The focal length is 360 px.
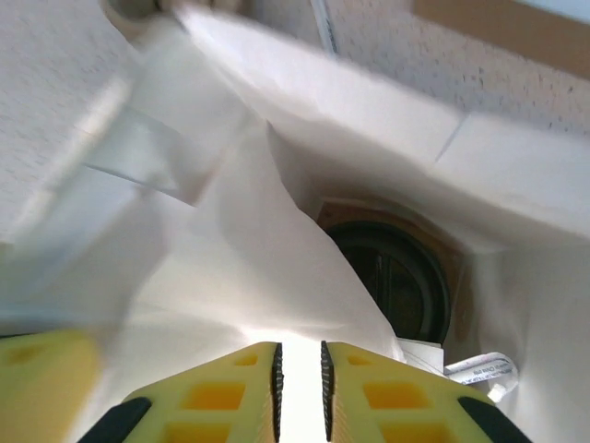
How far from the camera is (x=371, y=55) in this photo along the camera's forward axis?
327mm

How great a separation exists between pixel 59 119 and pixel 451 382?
0.438 metres

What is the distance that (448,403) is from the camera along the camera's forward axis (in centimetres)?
6.0

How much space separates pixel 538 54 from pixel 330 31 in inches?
6.98

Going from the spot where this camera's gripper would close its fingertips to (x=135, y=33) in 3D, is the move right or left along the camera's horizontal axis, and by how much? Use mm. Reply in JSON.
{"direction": "left", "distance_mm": 120}

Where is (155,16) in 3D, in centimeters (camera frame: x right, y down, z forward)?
(-11.7, -17.4, 29.7)

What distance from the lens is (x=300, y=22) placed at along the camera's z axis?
341 mm

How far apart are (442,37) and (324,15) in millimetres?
111

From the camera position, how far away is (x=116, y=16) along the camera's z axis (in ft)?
0.853

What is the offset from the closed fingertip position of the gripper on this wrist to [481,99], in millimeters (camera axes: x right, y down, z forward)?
(158, -143, 214)

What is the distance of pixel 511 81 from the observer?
30.4cm

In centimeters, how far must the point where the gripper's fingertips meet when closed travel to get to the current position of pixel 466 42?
33.0

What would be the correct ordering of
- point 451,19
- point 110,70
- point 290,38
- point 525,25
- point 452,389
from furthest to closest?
1. point 110,70
2. point 290,38
3. point 451,19
4. point 525,25
5. point 452,389

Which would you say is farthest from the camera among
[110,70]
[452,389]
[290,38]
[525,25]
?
[110,70]

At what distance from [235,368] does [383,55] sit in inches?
12.73

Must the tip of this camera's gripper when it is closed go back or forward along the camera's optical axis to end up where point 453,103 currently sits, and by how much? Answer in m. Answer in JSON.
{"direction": "forward", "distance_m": 0.218}

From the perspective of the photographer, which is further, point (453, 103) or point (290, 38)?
point (290, 38)

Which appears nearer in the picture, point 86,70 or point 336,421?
point 336,421

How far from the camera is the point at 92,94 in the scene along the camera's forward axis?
371 mm

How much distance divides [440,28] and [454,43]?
0.065 ft

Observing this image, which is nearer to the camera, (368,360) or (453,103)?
(368,360)

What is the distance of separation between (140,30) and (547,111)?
0.328 metres

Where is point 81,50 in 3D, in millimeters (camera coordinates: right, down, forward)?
(-228, -186, 379)

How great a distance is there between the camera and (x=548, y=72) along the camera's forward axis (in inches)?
11.82

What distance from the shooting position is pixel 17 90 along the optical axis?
38.7 centimetres

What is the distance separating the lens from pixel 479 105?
307mm

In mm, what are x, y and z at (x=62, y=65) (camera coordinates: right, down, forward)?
(-250, -171, 381)
